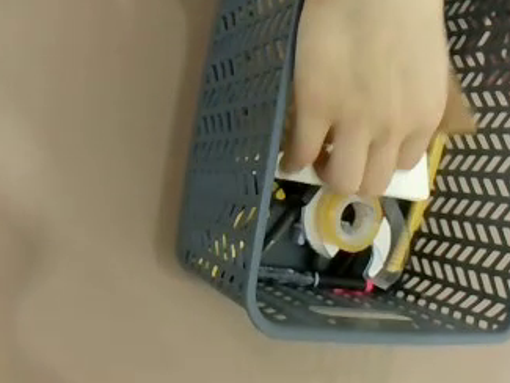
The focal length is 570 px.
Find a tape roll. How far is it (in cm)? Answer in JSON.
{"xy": [339, 222], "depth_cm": 37.7}
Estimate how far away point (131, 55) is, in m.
0.353
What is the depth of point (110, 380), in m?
0.383
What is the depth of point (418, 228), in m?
0.428
